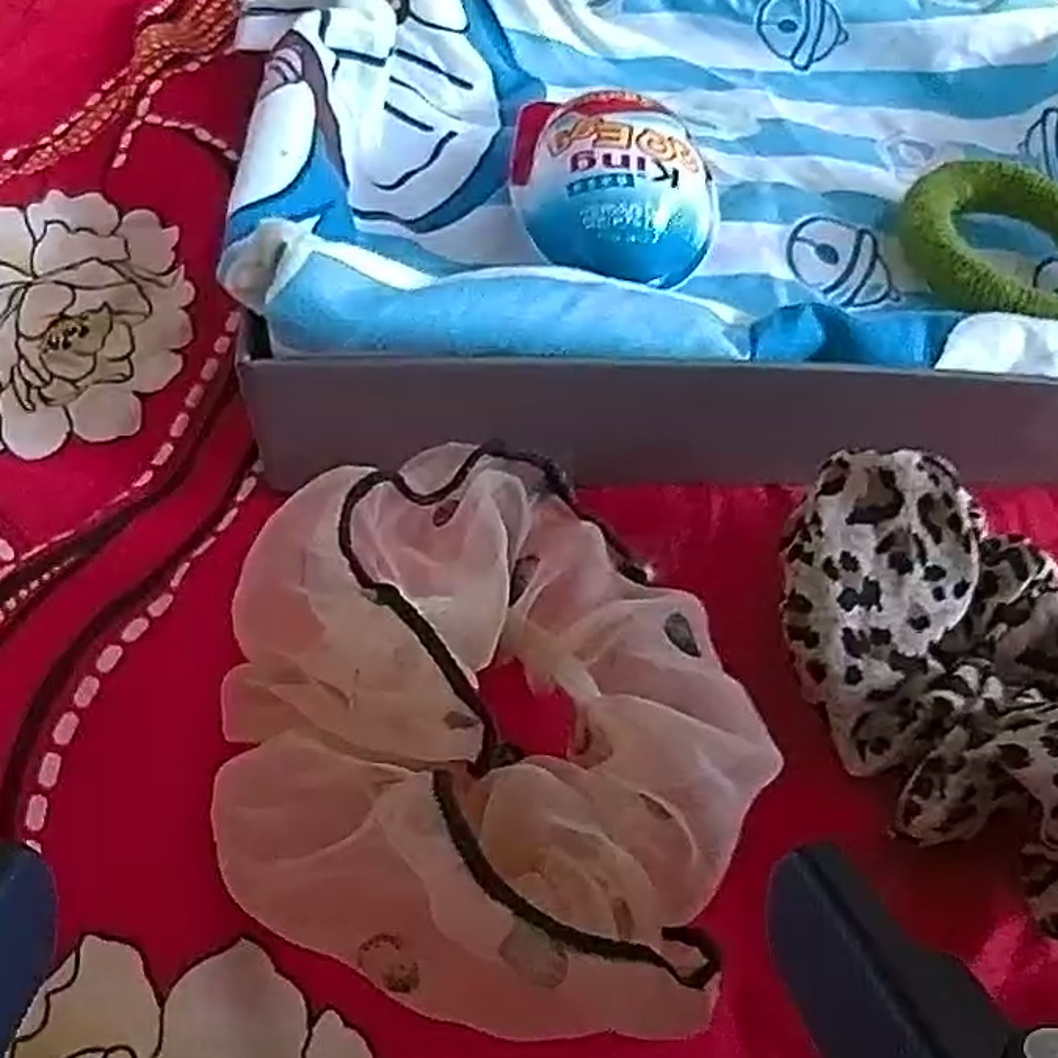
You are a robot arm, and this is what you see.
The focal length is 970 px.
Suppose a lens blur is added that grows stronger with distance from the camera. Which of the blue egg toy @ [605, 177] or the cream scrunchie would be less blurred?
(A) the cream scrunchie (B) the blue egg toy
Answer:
A
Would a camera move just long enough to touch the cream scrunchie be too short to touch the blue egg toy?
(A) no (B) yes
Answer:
B
